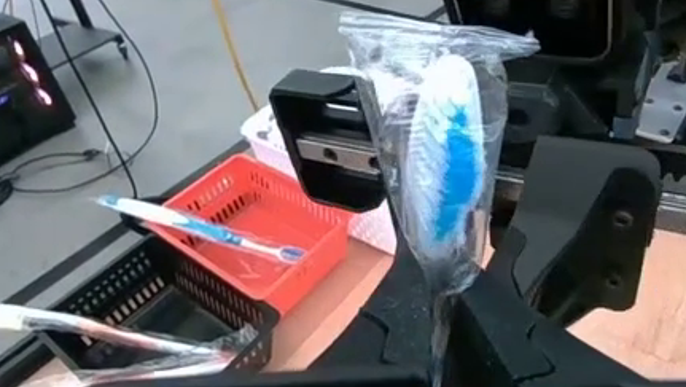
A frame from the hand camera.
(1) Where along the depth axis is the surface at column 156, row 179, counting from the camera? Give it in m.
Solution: 2.00
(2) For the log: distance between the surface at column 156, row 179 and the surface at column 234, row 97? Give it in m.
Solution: 0.59
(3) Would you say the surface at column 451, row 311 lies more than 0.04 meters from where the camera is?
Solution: yes
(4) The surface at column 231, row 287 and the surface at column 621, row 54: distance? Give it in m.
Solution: 0.32
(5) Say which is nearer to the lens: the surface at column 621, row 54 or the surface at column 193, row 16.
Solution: surface at column 621, row 54
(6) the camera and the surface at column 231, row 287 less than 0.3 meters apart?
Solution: no
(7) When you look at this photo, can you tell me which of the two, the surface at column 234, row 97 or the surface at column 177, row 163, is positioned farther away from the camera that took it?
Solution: surface at column 234, row 97
